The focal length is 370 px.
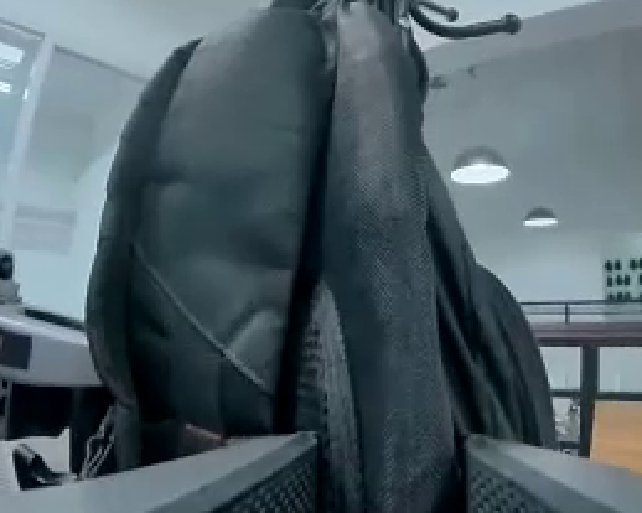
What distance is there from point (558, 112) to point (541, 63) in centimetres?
79.3

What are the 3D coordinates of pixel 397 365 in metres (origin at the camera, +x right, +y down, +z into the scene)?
(0.021, 0.031, 0.102)

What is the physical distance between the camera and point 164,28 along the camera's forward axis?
2.138m

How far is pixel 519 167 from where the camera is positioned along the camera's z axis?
4612mm

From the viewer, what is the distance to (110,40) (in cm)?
193.5

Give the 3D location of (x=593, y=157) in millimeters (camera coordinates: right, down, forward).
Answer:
(3597, -1369, 4101)

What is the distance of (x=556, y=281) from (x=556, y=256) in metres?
0.466

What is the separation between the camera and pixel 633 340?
87.5 cm

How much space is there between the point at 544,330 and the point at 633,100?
3.899 m

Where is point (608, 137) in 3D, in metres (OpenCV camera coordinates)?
(3.543, -1.539, 3.724)

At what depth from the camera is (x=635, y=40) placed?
99.41 inches

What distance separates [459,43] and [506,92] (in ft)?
9.015

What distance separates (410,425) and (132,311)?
11.9cm

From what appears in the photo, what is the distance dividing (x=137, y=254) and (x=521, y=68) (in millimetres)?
4238

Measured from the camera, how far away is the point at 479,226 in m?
5.949

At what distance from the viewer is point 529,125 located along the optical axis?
392.9 centimetres

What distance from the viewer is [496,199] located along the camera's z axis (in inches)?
213.90

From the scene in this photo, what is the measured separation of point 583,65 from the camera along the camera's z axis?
3002 mm
